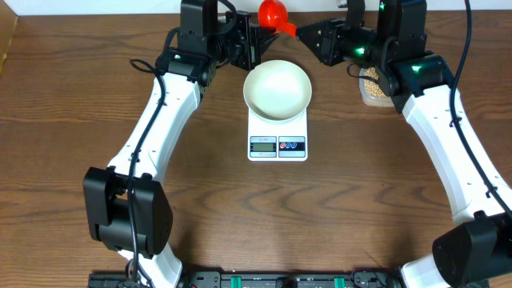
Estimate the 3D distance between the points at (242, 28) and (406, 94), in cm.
31.4
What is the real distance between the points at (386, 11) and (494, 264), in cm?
36.0
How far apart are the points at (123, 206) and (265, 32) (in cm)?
40.0
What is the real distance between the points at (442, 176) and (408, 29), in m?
0.208
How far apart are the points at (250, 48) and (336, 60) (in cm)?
15.9
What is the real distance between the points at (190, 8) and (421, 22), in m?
0.333
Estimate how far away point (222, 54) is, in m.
0.647
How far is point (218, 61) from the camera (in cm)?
64.8
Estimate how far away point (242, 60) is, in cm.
69.7
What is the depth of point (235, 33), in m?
0.654
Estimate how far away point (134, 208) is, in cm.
44.3
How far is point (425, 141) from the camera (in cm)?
50.0
